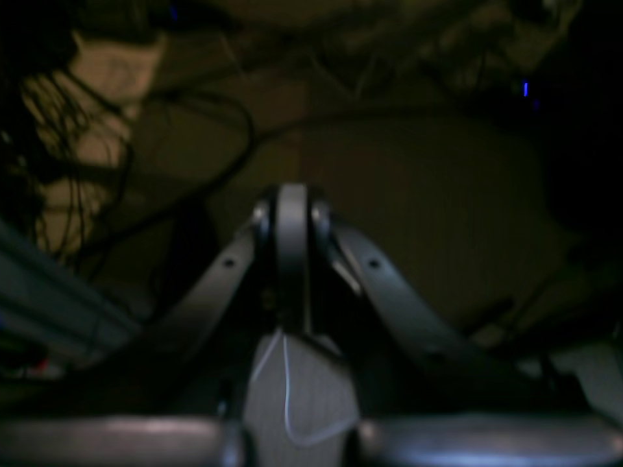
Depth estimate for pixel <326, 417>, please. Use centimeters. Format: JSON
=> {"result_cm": 66}
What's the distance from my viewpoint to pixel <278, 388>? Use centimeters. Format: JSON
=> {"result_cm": 67}
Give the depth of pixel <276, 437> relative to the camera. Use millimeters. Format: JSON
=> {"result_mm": 634}
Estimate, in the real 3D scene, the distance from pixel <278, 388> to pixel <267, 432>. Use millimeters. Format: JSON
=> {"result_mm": 75}
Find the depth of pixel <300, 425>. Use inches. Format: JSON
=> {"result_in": 25}
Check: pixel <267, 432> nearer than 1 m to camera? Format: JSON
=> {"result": true}
